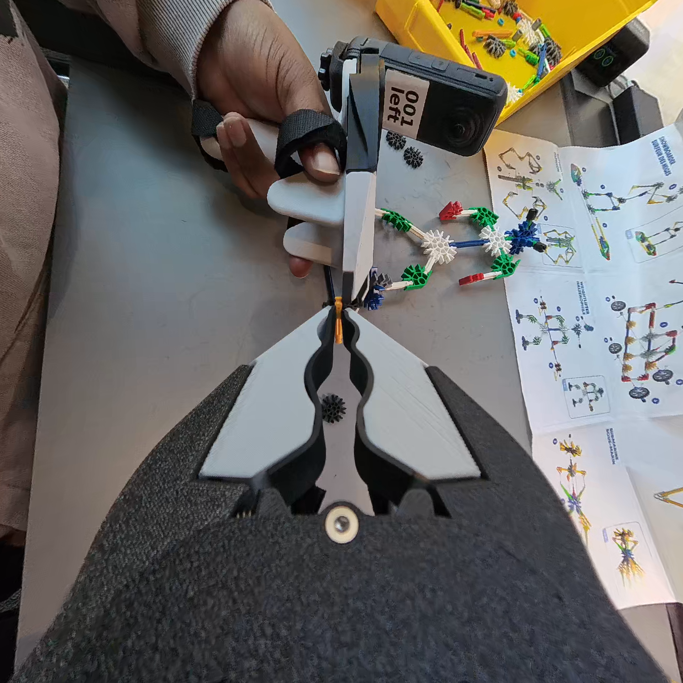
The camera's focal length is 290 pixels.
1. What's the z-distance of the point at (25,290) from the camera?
17.5 cm
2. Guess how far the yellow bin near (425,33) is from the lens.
29.7 cm
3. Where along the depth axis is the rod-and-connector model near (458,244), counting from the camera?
29.7 cm
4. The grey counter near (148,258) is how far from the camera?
21.4 cm
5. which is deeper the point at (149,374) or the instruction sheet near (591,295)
The instruction sheet near (591,295)
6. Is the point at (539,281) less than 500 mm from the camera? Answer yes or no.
Yes
